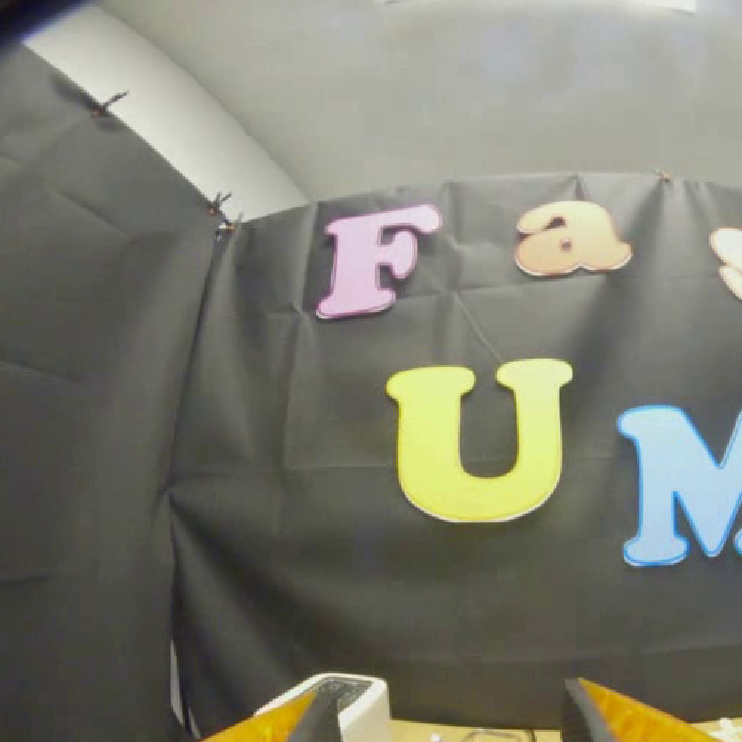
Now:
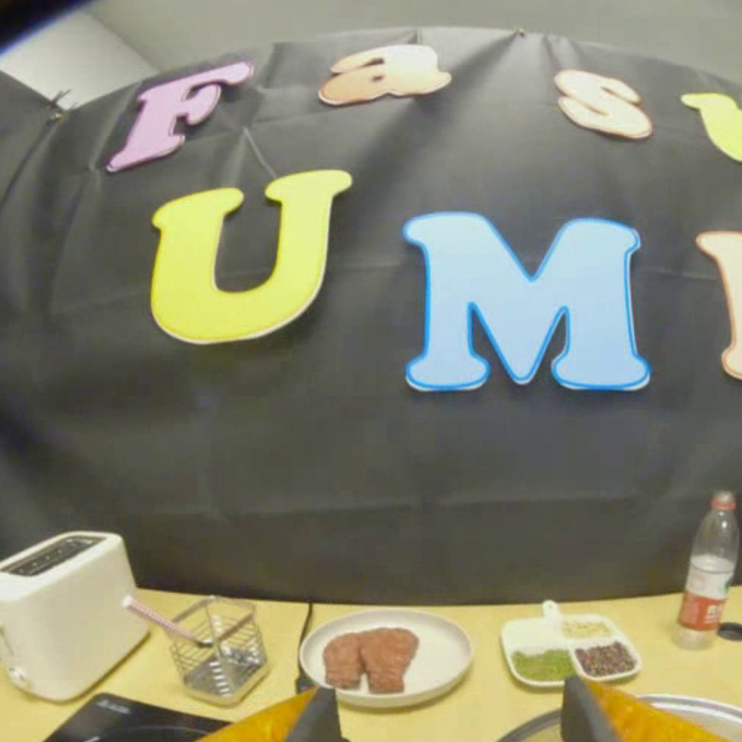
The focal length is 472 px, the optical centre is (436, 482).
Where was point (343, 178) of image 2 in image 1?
[565, 369]
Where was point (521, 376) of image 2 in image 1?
[711, 550]
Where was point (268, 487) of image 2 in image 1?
[509, 639]
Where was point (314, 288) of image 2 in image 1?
[553, 481]
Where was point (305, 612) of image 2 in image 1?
[529, 736]
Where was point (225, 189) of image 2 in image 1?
[455, 367]
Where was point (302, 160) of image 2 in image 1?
[519, 340]
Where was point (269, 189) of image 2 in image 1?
[499, 374]
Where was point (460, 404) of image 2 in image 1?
[663, 573]
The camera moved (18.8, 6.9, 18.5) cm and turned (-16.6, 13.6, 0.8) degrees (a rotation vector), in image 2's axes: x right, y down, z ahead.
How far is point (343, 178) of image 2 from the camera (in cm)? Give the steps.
Same point in image 1: (565, 369)
Lens distortion: too large to triangulate
Estimated depth ≈ 61.0 cm
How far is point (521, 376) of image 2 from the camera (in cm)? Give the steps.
Same point in image 1: (711, 550)
Lens distortion: too large to triangulate
Estimated depth ≈ 66.0 cm
